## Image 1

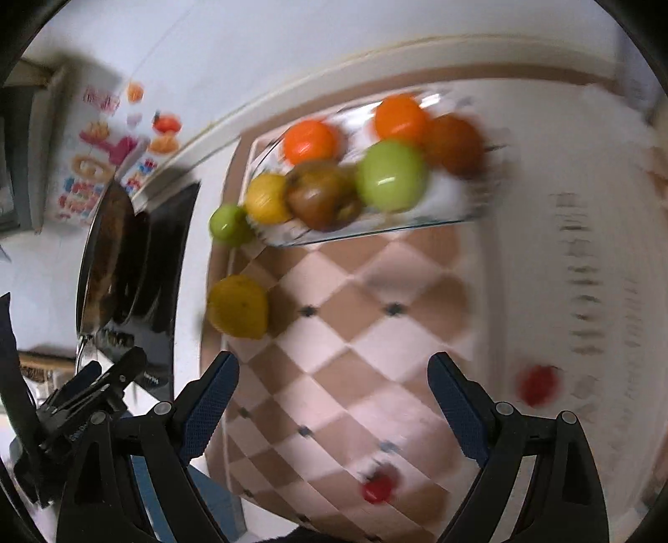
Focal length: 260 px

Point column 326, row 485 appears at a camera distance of 19.9 centimetres.
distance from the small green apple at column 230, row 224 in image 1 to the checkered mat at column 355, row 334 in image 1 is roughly 17.7 centimetres
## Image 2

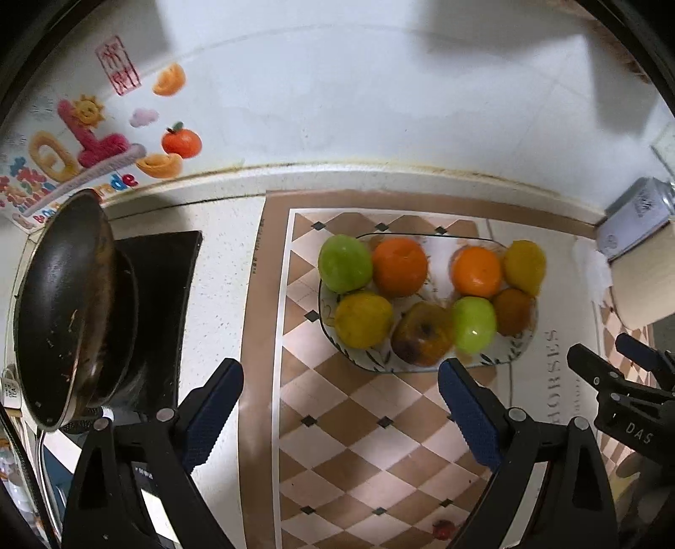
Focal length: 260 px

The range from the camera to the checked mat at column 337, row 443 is 24.6 centimetres.
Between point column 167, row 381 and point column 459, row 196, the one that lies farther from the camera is point column 459, row 196.
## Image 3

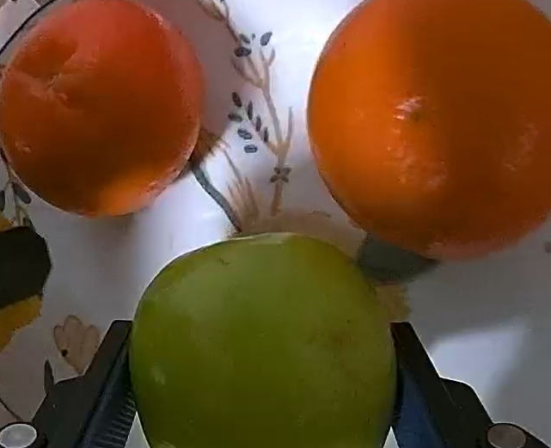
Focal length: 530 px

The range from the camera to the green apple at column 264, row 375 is 8.6 centimetres.
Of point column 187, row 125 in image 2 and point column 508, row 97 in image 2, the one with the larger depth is point column 187, row 125 in image 2.
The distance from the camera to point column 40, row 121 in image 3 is 12.7 centimetres.
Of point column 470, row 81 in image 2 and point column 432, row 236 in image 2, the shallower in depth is point column 470, row 81 in image 2.
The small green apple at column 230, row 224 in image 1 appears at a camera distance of 26.2 centimetres.
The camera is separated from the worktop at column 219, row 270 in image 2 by 31.5 centimetres.
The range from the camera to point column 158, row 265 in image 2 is 31.6 centimetres.
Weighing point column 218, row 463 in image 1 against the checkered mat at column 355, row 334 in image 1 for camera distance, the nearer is the checkered mat at column 355, row 334 in image 1.
